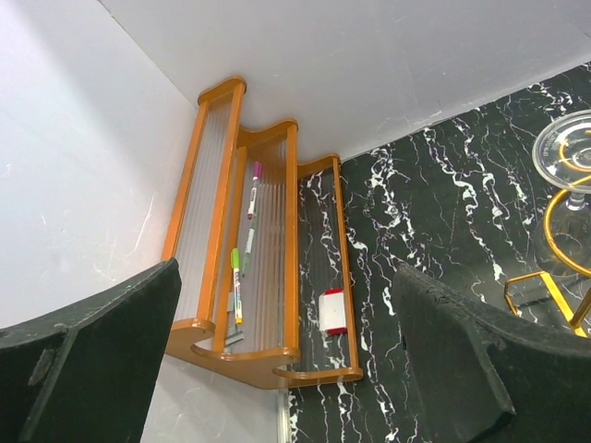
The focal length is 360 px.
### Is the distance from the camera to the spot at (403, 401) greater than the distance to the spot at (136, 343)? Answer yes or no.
yes

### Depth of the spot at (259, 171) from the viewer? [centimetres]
Looks like 73.5 centimetres.

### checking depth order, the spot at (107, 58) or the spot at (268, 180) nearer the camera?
Going with the spot at (107, 58).

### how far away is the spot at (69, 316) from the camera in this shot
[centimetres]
8.7 centimetres, roughly.

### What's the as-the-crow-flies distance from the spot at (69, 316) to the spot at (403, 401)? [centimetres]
The distance is about 55.5 centimetres.

